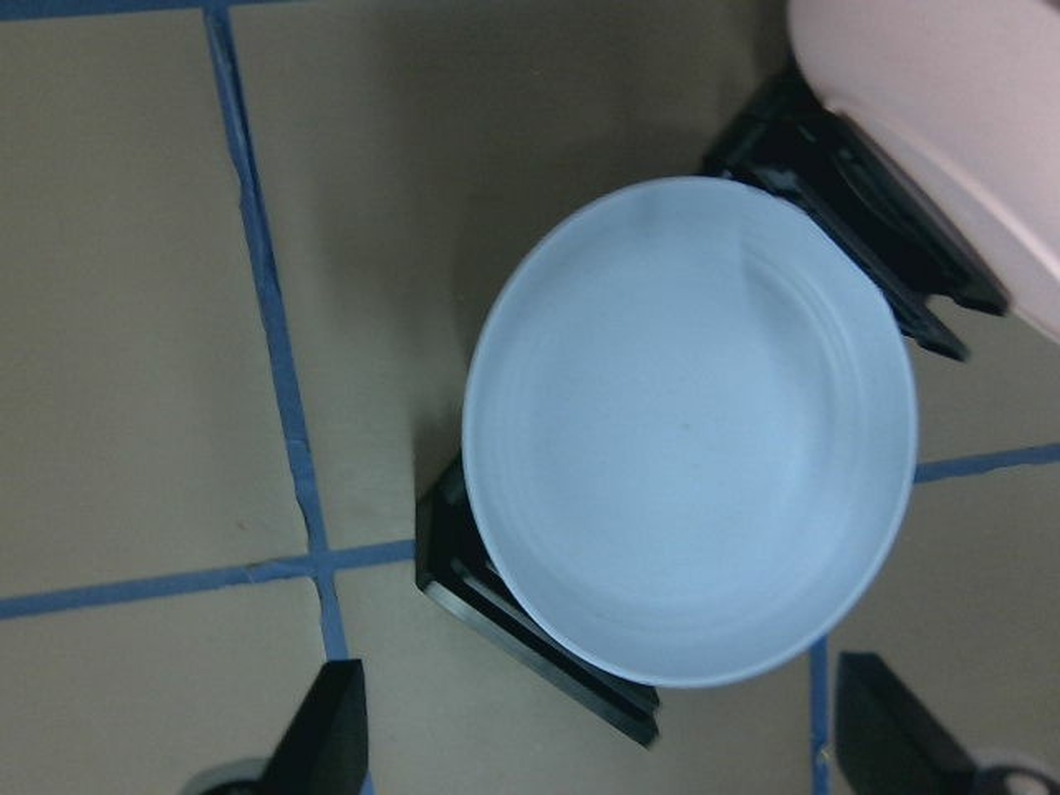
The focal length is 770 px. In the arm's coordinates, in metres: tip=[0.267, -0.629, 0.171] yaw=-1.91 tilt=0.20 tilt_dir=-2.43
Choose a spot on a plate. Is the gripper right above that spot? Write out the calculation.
Plate: at (689, 401)
Where the gripper would land: (505, 472)
Error right in the picture ≈ 0.086 m
Error up in the picture ≈ 0.019 m
Picture right, in the arm's axes = (cos(yaw), sin(yaw)) = (cos(-1.91), sin(-1.91)) = (-0.333, -0.943)
Picture up, in the arm's axes = (-sin(yaw), cos(yaw)) = (0.943, -0.333)
Move = error right × picture right + error up × picture up = 0.086 × (-0.333, -0.943) + 0.019 × (0.943, -0.333) = (-0.011, -0.087) m
New position = tip + move = (0.267, -0.629) + (-0.011, -0.087) = (0.256, -0.716) m
Distance to move = √((-0.011)² + (-0.087)²) = 0.088 m
Lined up (within 0.02 m)? 0.088 ≥ 0.02, so no
